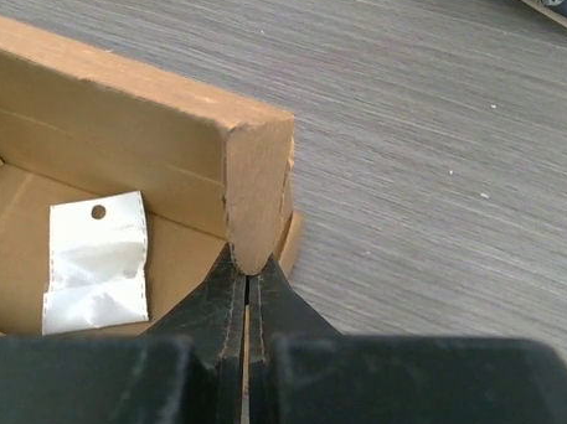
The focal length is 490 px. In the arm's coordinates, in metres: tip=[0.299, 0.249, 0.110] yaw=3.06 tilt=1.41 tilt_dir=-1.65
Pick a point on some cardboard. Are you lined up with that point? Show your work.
Cardboard: pixel (1, 119)
Spot straight below the gripper: (247, 258)
Offset right in the picture ≈ -0.118 m
Offset up in the picture ≈ 0.087 m
Picture right, in the arm's axes = (cos(yaw), sin(yaw)) = (cos(3.06), sin(3.06)) = (-0.997, 0.082)
Picture up, in the arm's axes = (-sin(yaw), cos(yaw)) = (-0.082, -0.997)
Move = offset right * picture right + offset up * picture up = -0.118 * (-0.997, 0.082) + 0.087 * (-0.082, -0.997) = (0.111, -0.096) m
Goal = tip + move = (0.299, 0.249) + (0.111, -0.096) = (0.410, 0.153) m
Distance to move = sqrt(0.111^2 + (-0.096)^2) = 0.147 m
Lined up (within 0.02 m)? 0.147 >= 0.02, so no
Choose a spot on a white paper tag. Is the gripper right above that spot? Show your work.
White paper tag: pixel (98, 237)
Spot straight below the gripper: (247, 258)
Offset right in the picture ≈ -0.076 m
Offset up in the picture ≈ 0.042 m
Picture right, in the arm's axes = (cos(yaw), sin(yaw)) = (cos(3.06), sin(3.06)) = (-0.997, 0.082)
Picture up, in the arm's axes = (-sin(yaw), cos(yaw)) = (-0.082, -0.997)
Move = offset right * picture right + offset up * picture up = -0.076 * (-0.997, 0.082) + 0.042 * (-0.082, -0.997) = (0.072, -0.048) m
Goal = tip + move = (0.299, 0.249) + (0.072, -0.048) = (0.371, 0.201) m
Distance to move = sqrt(0.072^2 + (-0.048)^2) = 0.087 m
Lined up (within 0.02 m)? 0.087 >= 0.02, so no
